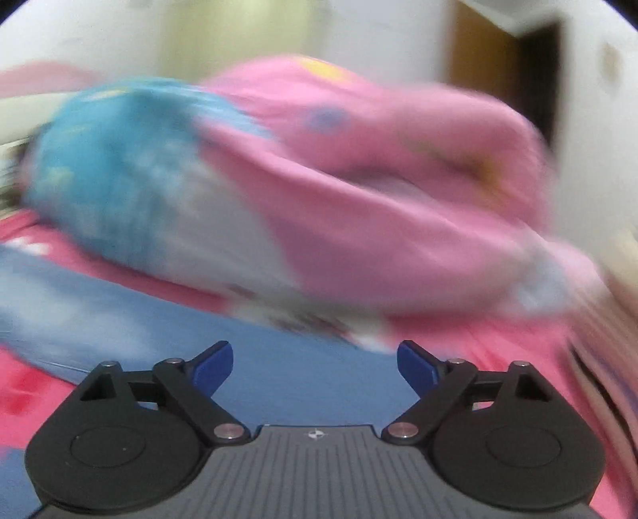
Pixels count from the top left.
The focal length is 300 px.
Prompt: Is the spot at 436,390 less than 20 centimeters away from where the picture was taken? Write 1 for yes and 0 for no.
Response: 1

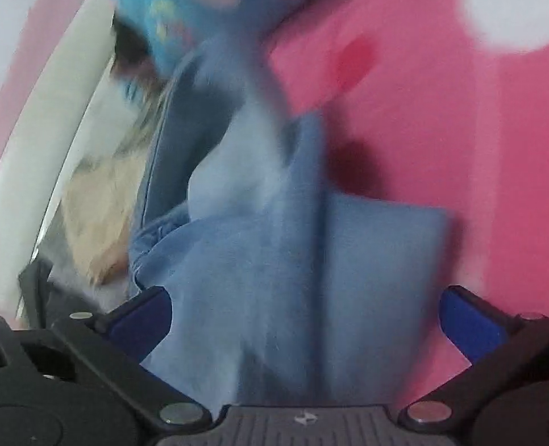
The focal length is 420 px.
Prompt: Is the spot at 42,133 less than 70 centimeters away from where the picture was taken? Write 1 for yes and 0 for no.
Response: 0

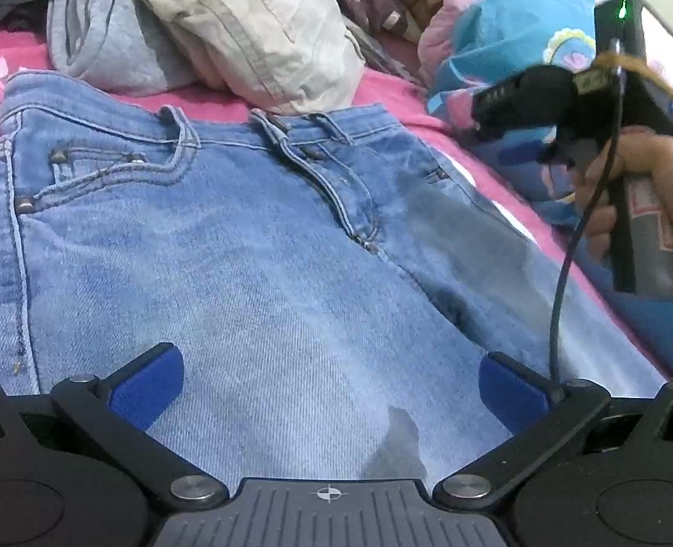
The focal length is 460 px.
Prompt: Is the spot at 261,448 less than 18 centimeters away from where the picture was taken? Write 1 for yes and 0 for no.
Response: 1

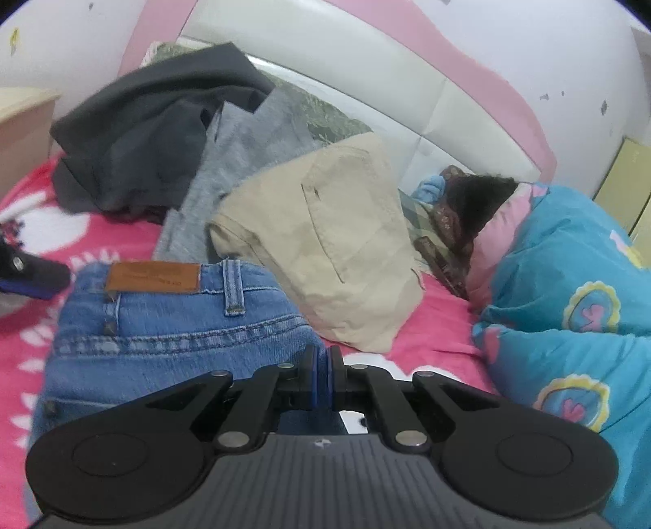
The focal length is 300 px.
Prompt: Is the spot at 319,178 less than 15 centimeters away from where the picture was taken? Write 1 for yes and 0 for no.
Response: 0

